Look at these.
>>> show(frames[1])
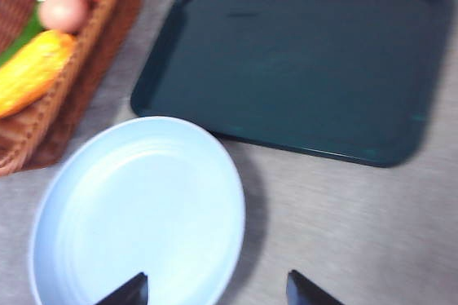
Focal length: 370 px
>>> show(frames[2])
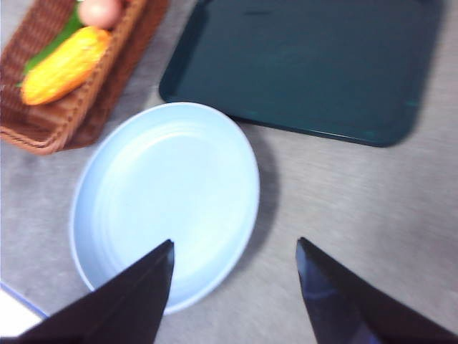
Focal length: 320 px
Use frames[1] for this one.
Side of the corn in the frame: left.
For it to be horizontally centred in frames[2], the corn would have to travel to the right.
